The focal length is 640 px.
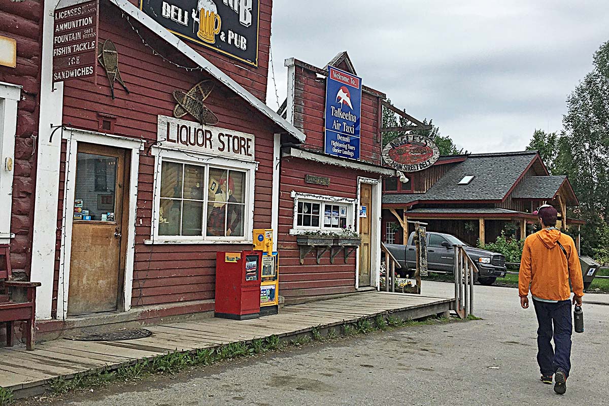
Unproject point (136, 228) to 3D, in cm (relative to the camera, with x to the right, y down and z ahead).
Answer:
(-221, 33, 840)

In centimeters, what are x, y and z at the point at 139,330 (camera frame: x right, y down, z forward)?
(-209, 162, 809)

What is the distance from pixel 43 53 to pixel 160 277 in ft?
10.7

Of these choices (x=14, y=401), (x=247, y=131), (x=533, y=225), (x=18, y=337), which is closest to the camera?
(x=14, y=401)

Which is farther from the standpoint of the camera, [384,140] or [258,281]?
[384,140]

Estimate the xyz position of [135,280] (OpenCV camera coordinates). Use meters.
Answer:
(-2.22, 1.02, 8.37)

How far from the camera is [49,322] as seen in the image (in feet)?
23.9

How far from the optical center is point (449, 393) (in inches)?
244

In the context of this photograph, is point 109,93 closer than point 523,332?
Yes

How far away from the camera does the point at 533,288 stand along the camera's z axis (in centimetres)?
686

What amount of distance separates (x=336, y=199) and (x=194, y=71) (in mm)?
4467

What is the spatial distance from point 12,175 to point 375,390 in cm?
449

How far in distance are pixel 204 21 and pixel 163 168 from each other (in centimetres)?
248

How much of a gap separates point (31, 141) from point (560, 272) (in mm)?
5935

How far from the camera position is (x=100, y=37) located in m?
7.97

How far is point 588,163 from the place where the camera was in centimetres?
3791

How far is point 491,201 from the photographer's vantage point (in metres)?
29.1

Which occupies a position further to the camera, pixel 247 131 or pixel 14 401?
pixel 247 131

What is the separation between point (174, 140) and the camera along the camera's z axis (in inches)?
352

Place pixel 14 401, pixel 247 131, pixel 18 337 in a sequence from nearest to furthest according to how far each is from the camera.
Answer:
pixel 14 401, pixel 18 337, pixel 247 131

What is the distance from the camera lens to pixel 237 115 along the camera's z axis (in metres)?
9.91

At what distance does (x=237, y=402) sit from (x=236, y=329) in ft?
9.33

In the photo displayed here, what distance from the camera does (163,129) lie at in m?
8.79
